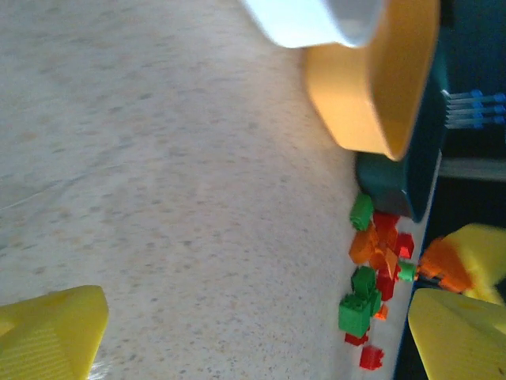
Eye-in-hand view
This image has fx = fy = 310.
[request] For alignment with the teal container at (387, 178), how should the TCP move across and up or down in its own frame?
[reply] 15.7 centimeters to the right and 8.4 centimeters down.
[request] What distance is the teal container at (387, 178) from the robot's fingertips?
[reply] 32.4 centimeters.
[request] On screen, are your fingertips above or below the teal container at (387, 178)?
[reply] Below.
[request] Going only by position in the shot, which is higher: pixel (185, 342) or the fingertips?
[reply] The fingertips.
